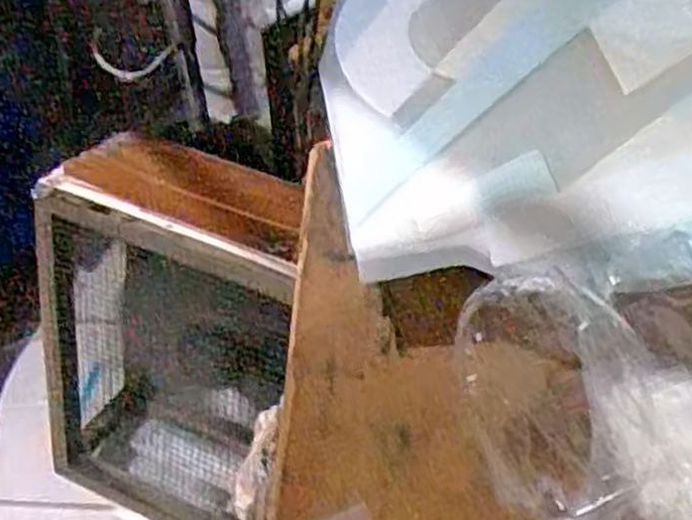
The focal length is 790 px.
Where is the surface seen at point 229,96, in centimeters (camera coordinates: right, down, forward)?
(-30.0, -42.0, 201.4)

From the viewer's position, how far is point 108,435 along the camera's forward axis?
1.44 meters

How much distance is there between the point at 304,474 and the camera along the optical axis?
64.5 centimetres

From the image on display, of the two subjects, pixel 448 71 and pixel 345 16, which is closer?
pixel 448 71

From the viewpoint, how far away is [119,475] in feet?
4.52

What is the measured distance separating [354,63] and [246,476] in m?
0.43

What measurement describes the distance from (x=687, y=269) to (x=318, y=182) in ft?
1.18

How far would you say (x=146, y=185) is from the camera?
1126 millimetres

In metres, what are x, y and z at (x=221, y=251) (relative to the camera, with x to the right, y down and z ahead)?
(-0.161, -0.011, 1.019)

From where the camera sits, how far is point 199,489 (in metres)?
1.45

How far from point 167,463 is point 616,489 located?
1.06 meters

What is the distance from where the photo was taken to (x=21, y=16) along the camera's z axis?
1394 mm

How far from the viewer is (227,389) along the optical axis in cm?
136.2

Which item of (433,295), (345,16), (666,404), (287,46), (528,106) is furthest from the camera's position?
(287,46)

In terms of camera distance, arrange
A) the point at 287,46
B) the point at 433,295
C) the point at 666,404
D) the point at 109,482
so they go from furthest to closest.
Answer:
the point at 109,482
the point at 287,46
the point at 433,295
the point at 666,404

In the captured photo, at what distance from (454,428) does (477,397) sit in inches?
1.23

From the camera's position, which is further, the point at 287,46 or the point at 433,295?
the point at 287,46

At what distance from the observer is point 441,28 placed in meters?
0.86

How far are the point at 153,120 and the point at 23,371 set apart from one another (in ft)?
2.04

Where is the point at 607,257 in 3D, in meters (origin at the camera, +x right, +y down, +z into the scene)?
(0.214, -0.002, 0.651)

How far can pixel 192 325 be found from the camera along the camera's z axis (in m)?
1.30

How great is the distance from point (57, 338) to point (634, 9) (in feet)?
3.20

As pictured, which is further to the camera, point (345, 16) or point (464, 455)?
point (345, 16)
